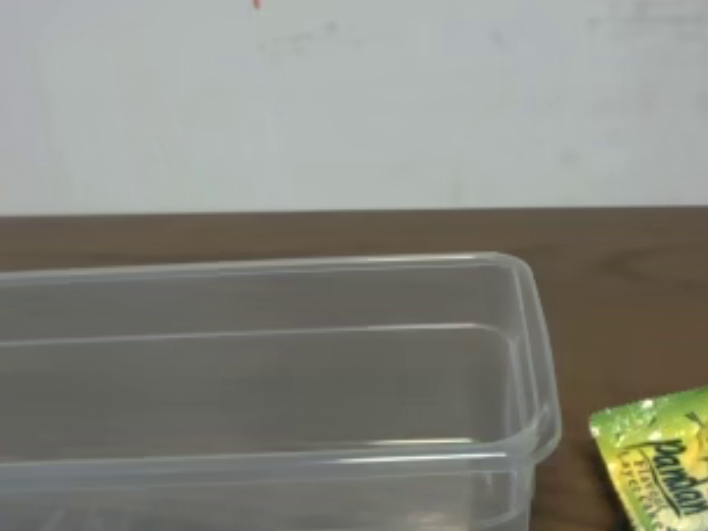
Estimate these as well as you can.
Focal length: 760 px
Distance of pixel (278, 241) relative to pixel (595, 8) in millimeters? A rough figure will do. Answer in JSON. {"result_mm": 285}
Distance of pixel (616, 248) relative to pixel (143, 61) in millimeters? A rough figure will do. Answer in JSON. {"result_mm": 379}
Distance of pixel (688, 222) relative to pixel (117, 357) in millimeters? A rough figure will do. Answer in JSON. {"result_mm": 411}
Could you estimate how far pixel (348, 220) is from the camera in millimeters? A rough figure will do. Answer in JSON. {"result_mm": 613}
Pick the nearer of pixel (143, 61) and pixel (117, 357). Answer in JSON. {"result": "pixel (117, 357)"}
What distance separates pixel (616, 248) from the camera in millimeters? A rough figure will do. Answer in JSON. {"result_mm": 522}
Could you estimate how far pixel (278, 241) is from the camera in millimeters? A rough figure will do. Answer in JSON. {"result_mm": 595}
